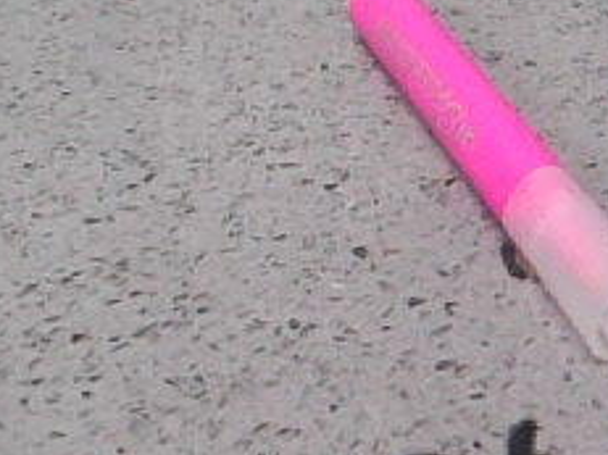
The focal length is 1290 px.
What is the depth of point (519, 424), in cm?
19.3
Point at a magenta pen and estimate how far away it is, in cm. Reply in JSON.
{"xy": [593, 272], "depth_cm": 20.6}
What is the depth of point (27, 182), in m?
0.260
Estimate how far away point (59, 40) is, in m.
0.312
